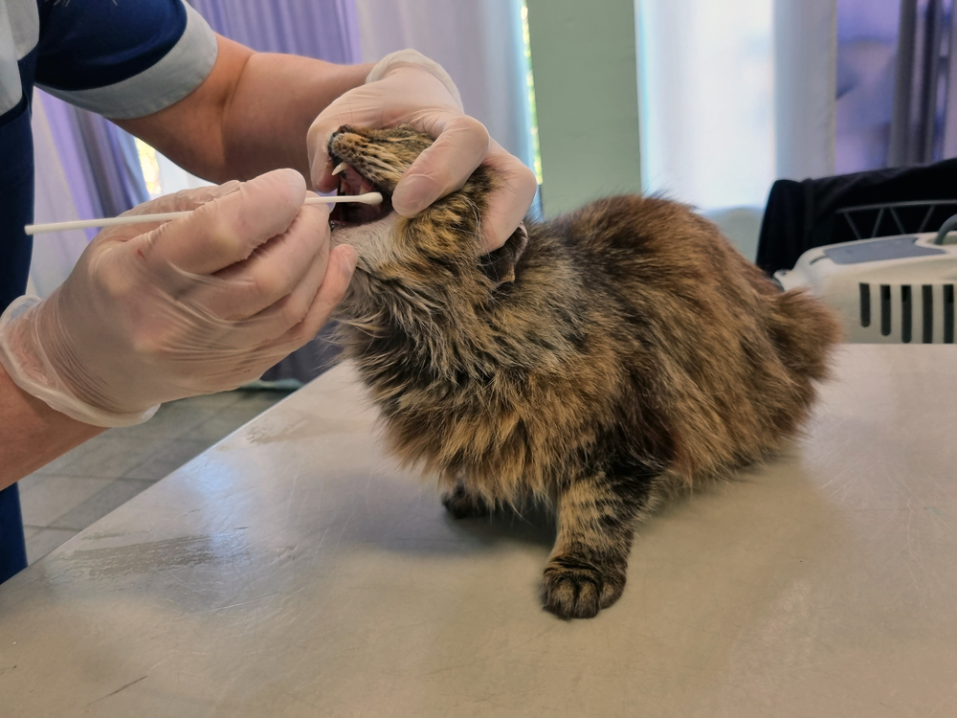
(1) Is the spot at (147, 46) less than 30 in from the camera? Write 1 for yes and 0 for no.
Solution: 1
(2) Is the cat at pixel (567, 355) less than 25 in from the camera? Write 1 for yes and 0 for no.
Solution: 1
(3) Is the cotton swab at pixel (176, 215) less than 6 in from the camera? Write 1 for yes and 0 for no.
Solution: 0
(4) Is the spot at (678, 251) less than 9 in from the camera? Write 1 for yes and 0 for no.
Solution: 0
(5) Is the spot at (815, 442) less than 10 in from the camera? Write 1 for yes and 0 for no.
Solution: 0
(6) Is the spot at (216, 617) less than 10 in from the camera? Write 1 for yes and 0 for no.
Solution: 0
